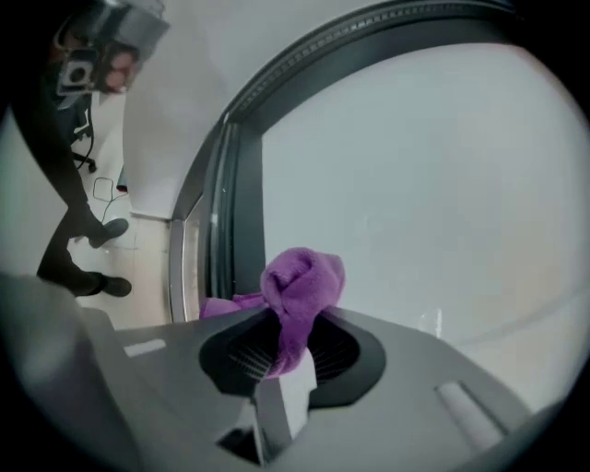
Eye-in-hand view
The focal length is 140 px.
Input: So how far away from us is the bunched purple cloth in this picture in metres? Just the number.
Output: 0.084
Input: From where this photo was taken, how far away is the surface at (335, 186) in metres? Just the number.
Output: 0.168
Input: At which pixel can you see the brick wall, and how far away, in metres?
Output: no brick wall visible
